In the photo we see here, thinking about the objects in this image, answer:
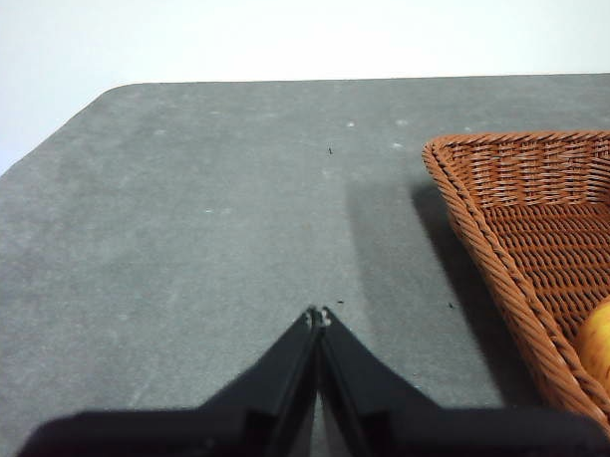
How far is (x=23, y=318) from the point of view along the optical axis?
30.0 centimetres

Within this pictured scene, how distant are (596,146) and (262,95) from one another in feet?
1.485

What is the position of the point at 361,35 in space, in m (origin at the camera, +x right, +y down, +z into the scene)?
(0.087, -0.298, 0.700)

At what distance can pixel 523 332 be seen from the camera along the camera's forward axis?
0.673 ft

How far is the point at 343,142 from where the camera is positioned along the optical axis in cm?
52.4

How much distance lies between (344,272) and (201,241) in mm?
120

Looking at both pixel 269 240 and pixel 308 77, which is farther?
pixel 308 77

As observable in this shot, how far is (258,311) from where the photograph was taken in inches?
11.76

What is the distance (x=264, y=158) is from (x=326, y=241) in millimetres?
170

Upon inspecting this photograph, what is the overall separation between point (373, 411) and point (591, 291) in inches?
10.81

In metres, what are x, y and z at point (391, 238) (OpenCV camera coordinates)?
(0.070, 0.008, 0.363)

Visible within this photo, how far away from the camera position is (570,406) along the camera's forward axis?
17.0 centimetres

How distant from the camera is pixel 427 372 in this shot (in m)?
0.253

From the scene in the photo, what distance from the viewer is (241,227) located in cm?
38.2

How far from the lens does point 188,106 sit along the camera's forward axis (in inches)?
25.50

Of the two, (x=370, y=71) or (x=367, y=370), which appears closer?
(x=367, y=370)

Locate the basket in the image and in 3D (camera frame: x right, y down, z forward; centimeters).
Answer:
[530,220], at (18.1, -0.6, 35.9)

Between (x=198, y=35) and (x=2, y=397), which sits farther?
(x=198, y=35)
